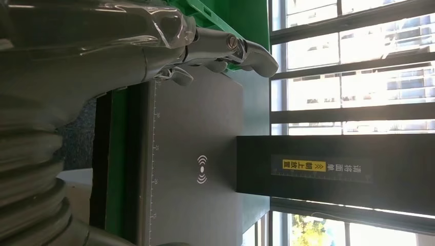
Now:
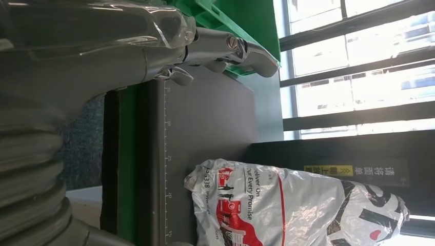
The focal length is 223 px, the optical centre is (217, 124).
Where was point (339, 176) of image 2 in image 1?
[314, 170]
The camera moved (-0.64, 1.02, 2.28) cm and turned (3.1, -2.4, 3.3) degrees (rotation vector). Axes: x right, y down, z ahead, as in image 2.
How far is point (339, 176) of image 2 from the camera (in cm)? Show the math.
Same point in image 1: (314, 170)
Lens distortion: small
Corrected for the turn = (314, 170) rotated by (-3.1, 2.4, -3.3) degrees = (330, 178)
Parallax in x = 330 − 339 = -9 px, too small to triangulate
Depth by eye ≈ 38.7 cm
